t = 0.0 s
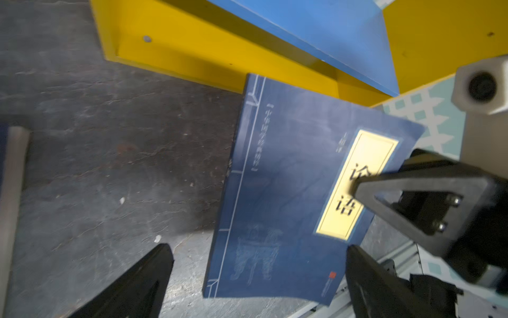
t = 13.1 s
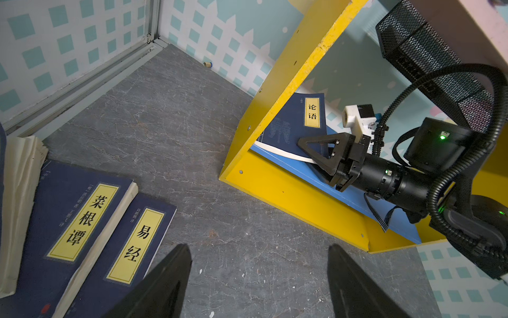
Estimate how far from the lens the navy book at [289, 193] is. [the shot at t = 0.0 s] 0.143 m or so.
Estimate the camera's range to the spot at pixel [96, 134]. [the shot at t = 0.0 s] 0.205 m, roughly.
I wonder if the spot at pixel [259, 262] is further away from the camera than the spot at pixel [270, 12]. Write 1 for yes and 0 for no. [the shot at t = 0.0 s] 0
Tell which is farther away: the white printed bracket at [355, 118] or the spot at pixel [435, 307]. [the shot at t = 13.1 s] That would be the spot at pixel [435, 307].
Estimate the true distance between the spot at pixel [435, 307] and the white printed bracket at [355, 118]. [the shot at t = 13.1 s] That's roughly 0.708 m.
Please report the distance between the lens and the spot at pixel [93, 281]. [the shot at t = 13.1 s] Approximately 0.225 m.
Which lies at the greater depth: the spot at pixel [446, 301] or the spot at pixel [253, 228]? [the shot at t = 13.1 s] The spot at pixel [446, 301].
